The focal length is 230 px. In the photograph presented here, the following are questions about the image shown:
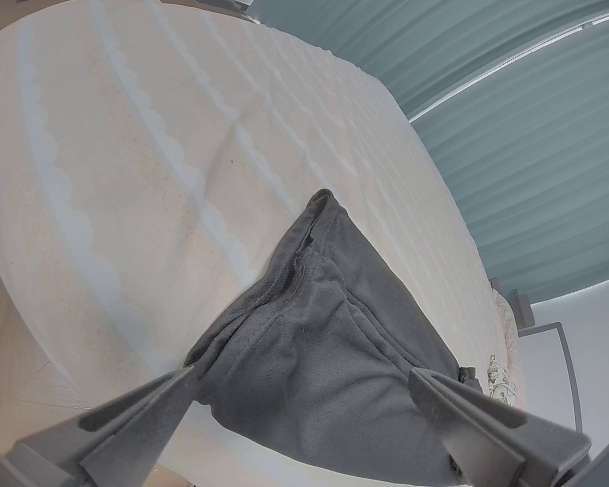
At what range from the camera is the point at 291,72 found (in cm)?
34.6

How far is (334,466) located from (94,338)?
17.7 cm

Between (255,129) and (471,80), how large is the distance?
5.373ft

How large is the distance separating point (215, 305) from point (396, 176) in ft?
1.570

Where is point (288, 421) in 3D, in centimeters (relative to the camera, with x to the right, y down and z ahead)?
(-1.0, 11.2, 12.1)

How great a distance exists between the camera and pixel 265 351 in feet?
0.415

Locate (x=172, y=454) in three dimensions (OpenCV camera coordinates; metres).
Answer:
(-0.068, 0.106, 0.078)

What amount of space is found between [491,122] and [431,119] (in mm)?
395

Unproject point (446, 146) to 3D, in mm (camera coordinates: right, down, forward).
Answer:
(956, -668, 1361)

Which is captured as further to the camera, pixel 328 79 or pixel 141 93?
pixel 328 79

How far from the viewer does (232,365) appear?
0.361 feet

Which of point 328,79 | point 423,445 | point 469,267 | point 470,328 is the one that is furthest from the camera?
point 469,267

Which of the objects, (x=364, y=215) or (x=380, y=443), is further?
(x=364, y=215)

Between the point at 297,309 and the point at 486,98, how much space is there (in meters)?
1.743

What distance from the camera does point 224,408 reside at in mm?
100

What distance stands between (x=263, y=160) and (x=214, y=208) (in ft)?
0.266

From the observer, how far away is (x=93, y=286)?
87mm

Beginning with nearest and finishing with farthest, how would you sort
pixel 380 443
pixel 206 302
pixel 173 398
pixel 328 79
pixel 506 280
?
pixel 173 398 → pixel 206 302 → pixel 380 443 → pixel 328 79 → pixel 506 280

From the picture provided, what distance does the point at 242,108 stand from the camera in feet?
0.714

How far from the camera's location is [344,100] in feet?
1.523

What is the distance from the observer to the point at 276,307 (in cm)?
14.5

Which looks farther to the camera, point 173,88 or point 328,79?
point 328,79

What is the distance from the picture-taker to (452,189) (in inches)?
58.08
